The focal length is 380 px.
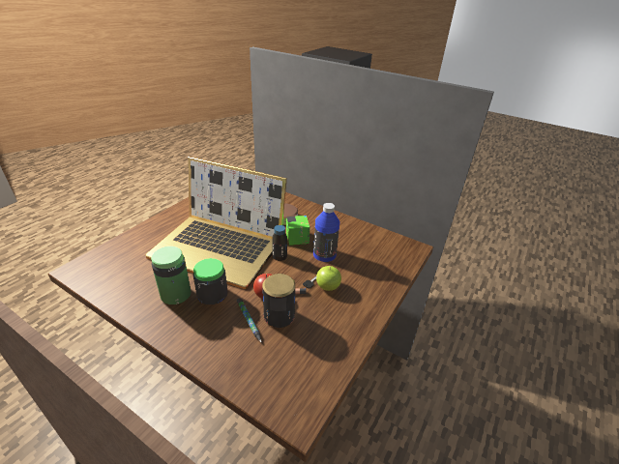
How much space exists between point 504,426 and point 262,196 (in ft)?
4.26

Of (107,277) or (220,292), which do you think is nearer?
(220,292)

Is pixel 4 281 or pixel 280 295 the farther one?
pixel 4 281

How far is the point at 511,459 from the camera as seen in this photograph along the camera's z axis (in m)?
1.38

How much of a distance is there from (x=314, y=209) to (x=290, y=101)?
407 millimetres

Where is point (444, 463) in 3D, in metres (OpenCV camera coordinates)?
(0.484, 0.830, 1.356)

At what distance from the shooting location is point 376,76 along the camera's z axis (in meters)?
1.15

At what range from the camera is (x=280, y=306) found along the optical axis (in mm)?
838

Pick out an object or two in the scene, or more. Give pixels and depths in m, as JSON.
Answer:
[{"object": "box", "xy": [298, 230], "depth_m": 1.110}, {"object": "marker", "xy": [249, 319], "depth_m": 0.884}, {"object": "laptop", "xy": [229, 218], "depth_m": 1.163}, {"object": "jar", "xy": [210, 281], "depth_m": 0.887}]

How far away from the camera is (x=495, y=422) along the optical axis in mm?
1484

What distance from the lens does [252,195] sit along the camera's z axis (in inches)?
43.54

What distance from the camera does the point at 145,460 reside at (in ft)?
1.88

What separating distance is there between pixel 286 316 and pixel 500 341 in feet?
4.55

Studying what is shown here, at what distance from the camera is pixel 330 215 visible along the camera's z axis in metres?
1.01

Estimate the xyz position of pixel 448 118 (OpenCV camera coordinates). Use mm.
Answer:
(404, -330, 1100)

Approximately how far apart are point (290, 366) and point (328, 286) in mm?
232

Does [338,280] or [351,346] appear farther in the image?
[338,280]

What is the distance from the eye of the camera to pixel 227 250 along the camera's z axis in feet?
3.55
